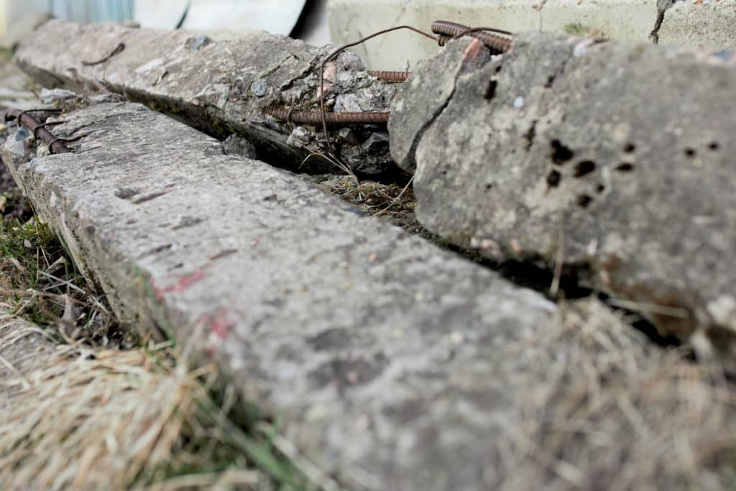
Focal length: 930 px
Quick one: depth of the exposed rebar at column 330, row 118?
Answer:
~1.28 m
Is the exposed rebar at column 330, row 118's width bigger than 0.033 m? Return a boolean.
Answer:
false
